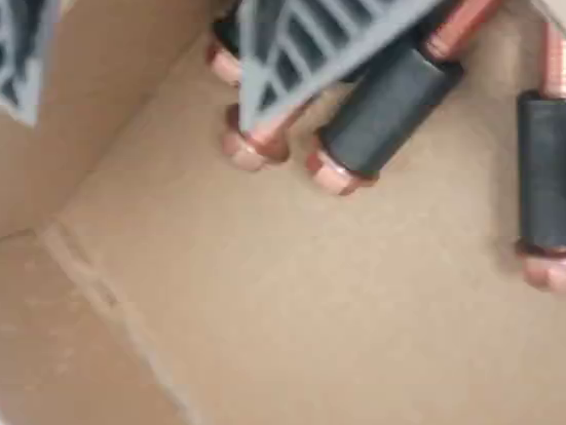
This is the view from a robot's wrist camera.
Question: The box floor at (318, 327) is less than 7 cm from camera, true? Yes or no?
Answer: No.

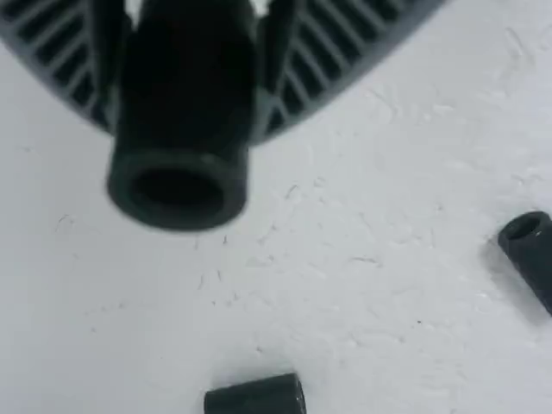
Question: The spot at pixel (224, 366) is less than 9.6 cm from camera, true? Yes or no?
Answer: No.

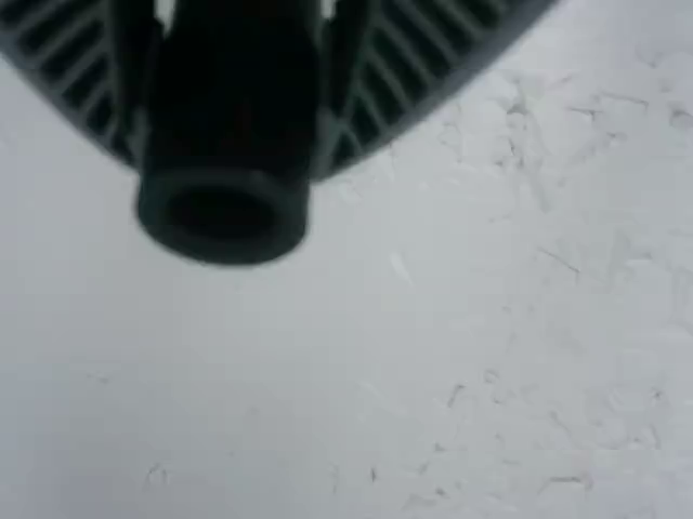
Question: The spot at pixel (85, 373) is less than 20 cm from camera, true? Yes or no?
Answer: No.

